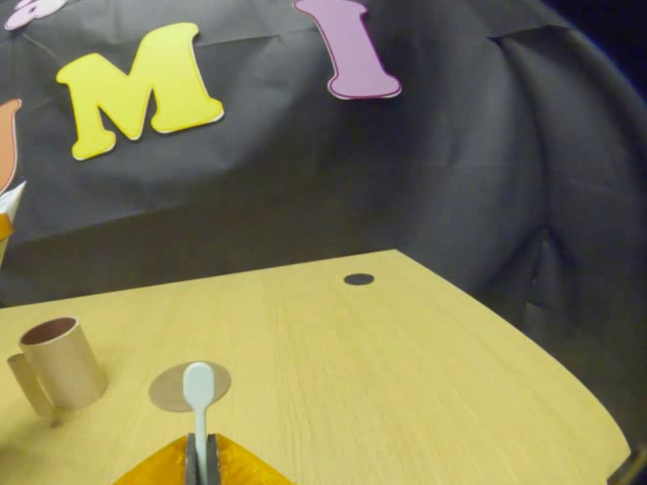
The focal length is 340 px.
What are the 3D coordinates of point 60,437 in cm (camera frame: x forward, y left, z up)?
(16.8, 21.8, -19.5)

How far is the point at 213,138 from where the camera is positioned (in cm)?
59.2

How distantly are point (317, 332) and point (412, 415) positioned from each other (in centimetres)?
17.6

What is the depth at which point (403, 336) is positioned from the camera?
35.4 centimetres

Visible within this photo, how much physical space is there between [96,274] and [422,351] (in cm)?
65.6

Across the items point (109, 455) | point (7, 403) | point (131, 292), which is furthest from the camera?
point (131, 292)

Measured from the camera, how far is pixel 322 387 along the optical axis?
26.9 centimetres

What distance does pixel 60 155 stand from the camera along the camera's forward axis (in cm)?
54.2

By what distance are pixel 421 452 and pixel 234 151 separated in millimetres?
603

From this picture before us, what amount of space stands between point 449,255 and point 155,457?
733mm

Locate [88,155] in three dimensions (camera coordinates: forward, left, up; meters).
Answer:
(0.556, 0.478, 0.244)

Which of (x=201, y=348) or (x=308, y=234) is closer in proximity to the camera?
(x=201, y=348)

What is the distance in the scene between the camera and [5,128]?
49.9cm

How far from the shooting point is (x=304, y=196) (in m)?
0.646

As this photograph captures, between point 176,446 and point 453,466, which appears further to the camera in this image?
point 453,466

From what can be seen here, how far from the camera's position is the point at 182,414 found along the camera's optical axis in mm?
224

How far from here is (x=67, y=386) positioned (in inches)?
8.00

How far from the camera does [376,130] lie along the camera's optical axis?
2.089 ft

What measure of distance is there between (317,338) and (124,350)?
247 mm

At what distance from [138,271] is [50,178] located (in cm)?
33.8

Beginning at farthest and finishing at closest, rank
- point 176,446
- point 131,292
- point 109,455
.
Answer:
point 131,292
point 109,455
point 176,446

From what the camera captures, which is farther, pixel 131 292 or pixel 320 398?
pixel 131 292

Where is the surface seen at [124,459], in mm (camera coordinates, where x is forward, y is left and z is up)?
(160, 137, -187)
